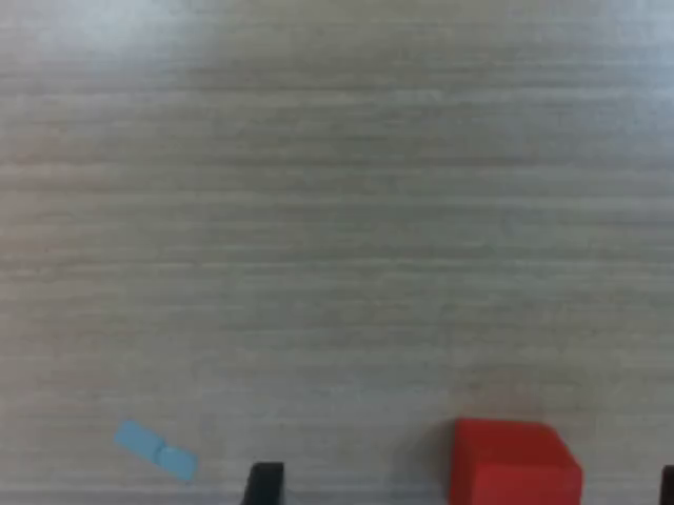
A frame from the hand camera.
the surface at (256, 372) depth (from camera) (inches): 6.7
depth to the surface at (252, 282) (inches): 6.6
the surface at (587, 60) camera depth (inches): 6.2
